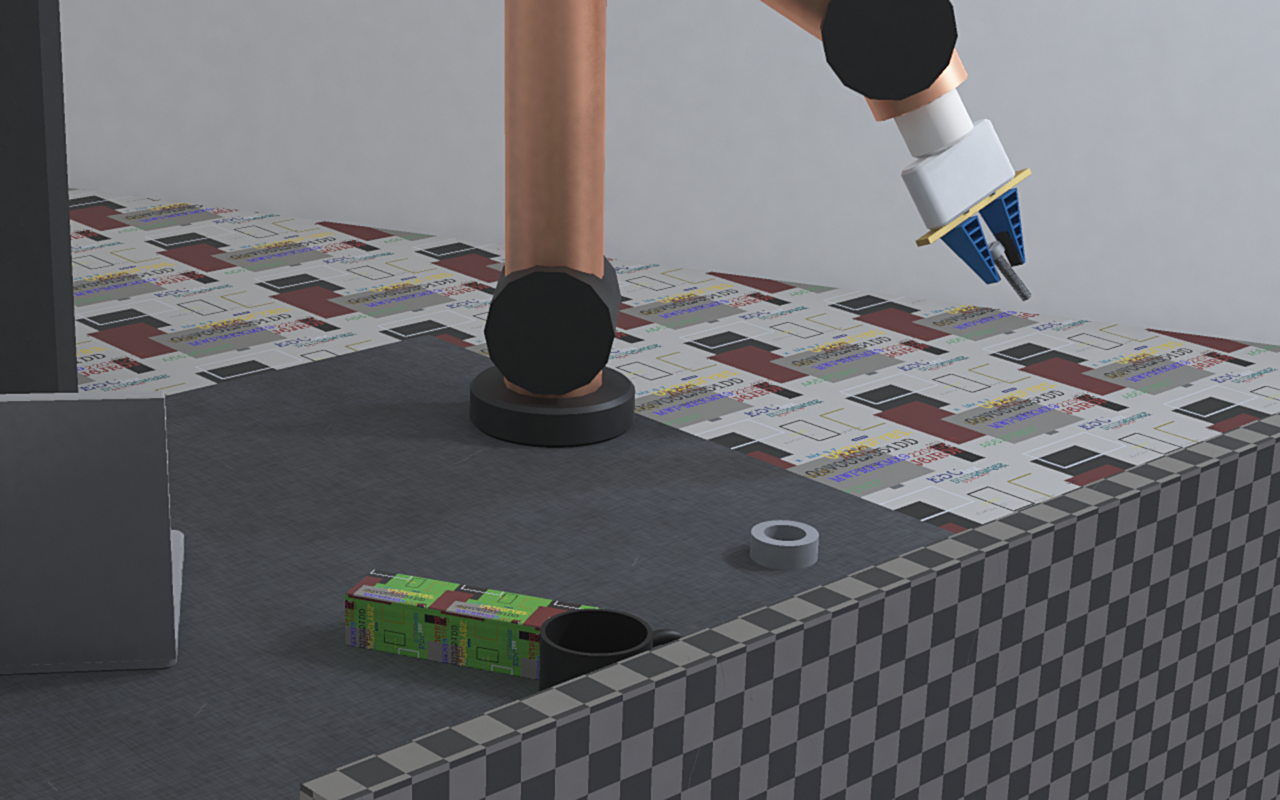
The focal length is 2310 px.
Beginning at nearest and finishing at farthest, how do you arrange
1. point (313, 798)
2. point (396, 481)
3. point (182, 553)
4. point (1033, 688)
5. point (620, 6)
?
1. point (313, 798)
2. point (1033, 688)
3. point (182, 553)
4. point (396, 481)
5. point (620, 6)

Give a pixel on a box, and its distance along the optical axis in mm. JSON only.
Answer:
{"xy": [449, 622], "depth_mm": 1519}

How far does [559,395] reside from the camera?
6.365ft

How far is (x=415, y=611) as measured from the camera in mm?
1525

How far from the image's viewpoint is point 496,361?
1914 mm

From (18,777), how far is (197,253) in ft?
11.144

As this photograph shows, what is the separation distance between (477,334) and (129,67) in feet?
4.205

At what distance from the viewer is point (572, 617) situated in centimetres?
143.1

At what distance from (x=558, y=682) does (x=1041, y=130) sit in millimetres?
3150

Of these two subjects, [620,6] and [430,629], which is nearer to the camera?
[430,629]

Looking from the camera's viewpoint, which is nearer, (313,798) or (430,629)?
(313,798)

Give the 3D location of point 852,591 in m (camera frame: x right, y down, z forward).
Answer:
(0.083, 0.074, 0.896)

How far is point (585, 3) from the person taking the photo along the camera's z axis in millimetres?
1842

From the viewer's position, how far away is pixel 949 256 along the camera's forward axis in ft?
14.734

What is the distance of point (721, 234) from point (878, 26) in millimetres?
2812

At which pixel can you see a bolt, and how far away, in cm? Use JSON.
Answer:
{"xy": [1007, 270], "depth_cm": 193.0}

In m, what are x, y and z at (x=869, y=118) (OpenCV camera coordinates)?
(0.444, -0.544, 4.465)

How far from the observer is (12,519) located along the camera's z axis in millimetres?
1435

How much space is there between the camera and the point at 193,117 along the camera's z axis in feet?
16.378
